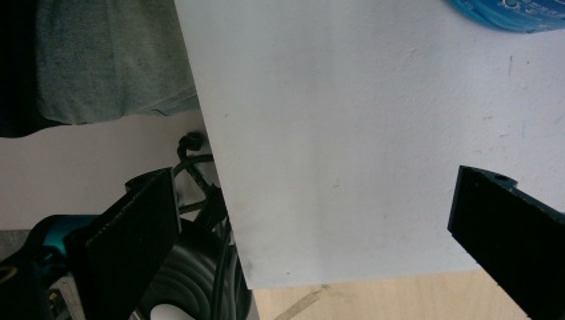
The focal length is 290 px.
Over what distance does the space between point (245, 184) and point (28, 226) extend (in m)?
1.254

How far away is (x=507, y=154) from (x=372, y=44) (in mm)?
142

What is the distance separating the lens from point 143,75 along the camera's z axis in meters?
0.320

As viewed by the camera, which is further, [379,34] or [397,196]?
[397,196]

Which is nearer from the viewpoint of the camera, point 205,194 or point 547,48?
point 547,48

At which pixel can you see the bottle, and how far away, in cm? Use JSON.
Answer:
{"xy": [512, 14], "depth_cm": 17.4}

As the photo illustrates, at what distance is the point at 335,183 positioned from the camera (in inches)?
9.76

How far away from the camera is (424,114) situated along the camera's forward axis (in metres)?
0.226

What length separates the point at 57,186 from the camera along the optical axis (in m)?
1.011

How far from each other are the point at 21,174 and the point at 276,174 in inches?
46.38

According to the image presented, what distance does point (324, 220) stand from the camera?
26.0 cm

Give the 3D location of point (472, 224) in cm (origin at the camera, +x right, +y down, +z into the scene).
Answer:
(5.7, 1.9, 8.6)

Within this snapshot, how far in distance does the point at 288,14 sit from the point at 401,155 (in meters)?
0.141

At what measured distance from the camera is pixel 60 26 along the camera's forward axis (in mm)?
291

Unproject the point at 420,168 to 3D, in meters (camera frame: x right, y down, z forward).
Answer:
(0.115, 0.007, 0.240)

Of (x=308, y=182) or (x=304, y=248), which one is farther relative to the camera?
(x=304, y=248)

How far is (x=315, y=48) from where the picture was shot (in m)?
0.215

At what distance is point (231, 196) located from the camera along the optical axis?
258 mm
